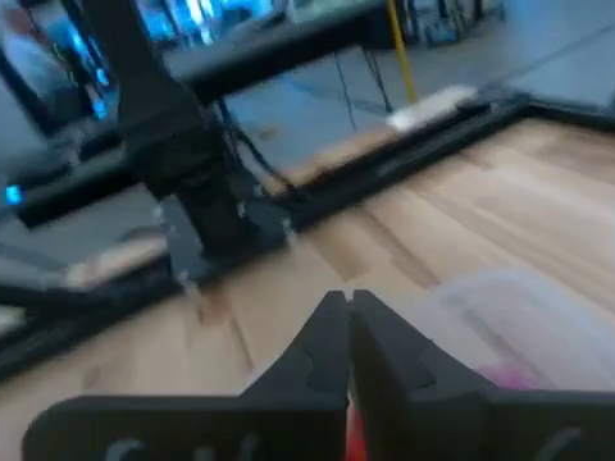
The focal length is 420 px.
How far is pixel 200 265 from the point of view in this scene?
393 millimetres

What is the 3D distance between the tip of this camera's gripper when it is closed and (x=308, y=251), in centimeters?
29.0

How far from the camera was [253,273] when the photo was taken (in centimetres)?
39.8

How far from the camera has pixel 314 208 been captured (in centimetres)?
43.9

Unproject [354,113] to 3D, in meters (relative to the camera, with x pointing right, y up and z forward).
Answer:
(0.369, 0.922, 3.272)

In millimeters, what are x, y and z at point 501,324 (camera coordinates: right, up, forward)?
(123, -60, 259)

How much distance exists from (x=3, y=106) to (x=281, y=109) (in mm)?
3096

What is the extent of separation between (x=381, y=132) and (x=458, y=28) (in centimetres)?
456.9

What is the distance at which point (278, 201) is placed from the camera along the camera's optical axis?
17.67 inches

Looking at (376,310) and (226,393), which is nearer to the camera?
(376,310)

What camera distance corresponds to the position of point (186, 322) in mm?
369

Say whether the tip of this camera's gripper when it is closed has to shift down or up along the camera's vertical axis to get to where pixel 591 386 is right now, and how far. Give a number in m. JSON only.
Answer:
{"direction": "down", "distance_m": 0.061}

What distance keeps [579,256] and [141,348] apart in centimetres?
35.1

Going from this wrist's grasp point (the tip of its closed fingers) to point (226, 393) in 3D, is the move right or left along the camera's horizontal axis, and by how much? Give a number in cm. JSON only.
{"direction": "left", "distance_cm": 6.7}

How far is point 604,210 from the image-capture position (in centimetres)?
31.2

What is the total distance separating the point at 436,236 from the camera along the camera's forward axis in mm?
354

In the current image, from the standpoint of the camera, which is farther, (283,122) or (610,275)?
(283,122)

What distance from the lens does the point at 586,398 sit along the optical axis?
3.5cm

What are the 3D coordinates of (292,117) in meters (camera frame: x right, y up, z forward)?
(-0.132, 1.027, 3.772)

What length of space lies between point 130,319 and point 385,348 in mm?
384

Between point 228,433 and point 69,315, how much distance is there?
43.6 centimetres

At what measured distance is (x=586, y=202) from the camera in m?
0.326

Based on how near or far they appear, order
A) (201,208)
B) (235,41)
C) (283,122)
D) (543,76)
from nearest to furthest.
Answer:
(201,208)
(235,41)
(543,76)
(283,122)

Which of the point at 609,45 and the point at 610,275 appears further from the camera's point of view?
the point at 609,45

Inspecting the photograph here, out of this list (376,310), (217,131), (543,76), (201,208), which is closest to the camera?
(376,310)

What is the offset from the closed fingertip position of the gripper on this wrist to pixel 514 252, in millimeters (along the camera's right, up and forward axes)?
(144, 3, 199)

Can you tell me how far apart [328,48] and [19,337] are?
60.3 cm
